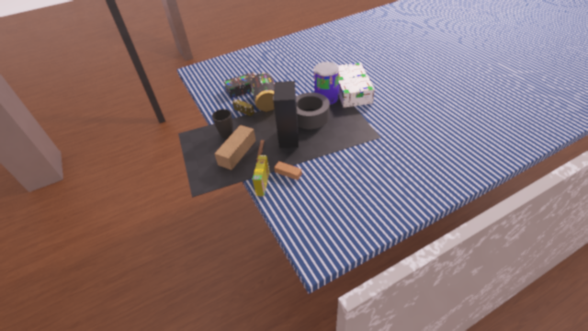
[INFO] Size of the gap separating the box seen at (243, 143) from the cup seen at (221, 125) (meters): 0.025
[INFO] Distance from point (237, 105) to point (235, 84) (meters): 0.101
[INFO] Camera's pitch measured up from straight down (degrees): 44
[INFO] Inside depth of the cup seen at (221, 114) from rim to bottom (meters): 0.067
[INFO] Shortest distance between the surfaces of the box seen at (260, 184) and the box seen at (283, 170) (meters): 0.014
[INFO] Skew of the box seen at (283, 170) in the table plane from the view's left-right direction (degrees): 27
